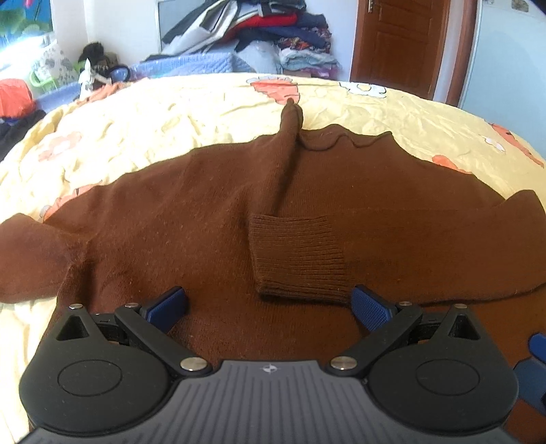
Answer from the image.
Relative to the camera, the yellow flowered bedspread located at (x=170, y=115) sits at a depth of 329 millimeters.
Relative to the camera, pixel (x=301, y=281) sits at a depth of 151 millimeters.
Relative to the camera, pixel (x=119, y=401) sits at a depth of 40 millimeters.
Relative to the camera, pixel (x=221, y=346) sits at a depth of 123 millimeters.
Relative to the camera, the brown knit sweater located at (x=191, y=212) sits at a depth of 189 millimeters.
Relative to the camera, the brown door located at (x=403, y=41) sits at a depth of 1616 millimeters.
